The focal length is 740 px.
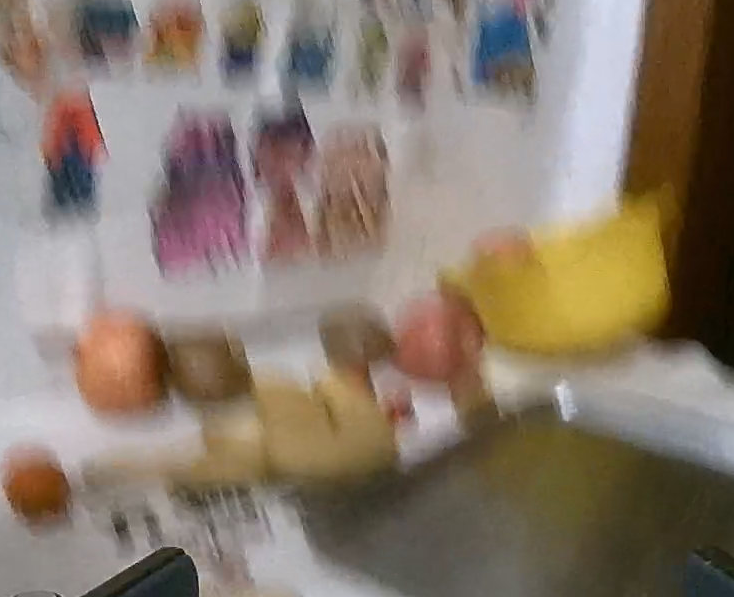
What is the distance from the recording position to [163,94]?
0.49m

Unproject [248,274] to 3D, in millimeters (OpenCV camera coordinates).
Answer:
(-89, -19, 562)

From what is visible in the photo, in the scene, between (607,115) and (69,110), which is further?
(607,115)

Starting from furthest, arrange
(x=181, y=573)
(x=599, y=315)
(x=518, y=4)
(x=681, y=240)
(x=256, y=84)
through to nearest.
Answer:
1. (x=681, y=240)
2. (x=518, y=4)
3. (x=599, y=315)
4. (x=256, y=84)
5. (x=181, y=573)

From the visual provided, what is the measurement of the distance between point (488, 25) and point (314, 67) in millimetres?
214

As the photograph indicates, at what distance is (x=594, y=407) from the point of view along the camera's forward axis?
53.9 cm

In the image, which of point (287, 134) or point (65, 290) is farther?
point (287, 134)

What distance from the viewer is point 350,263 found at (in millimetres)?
633

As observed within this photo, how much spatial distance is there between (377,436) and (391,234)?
289mm

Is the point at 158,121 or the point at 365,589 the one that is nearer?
the point at 365,589

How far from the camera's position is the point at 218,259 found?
542 mm

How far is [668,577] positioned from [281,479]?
21.1 cm

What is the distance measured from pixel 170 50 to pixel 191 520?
0.31 meters

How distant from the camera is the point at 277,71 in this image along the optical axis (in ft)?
1.76

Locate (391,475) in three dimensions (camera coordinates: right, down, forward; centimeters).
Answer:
(1.3, 9.5, 39.4)

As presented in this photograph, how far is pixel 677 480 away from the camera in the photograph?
443mm

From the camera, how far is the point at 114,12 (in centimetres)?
44.5

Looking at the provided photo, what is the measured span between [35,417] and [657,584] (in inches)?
15.02

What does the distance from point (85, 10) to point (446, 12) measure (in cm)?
33.3

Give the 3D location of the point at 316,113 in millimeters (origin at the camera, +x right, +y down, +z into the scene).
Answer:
(-41, -145, 576)

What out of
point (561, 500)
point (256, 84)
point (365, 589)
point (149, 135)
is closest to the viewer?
point (365, 589)

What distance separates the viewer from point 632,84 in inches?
30.14

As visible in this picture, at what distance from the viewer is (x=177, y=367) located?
1.556 ft
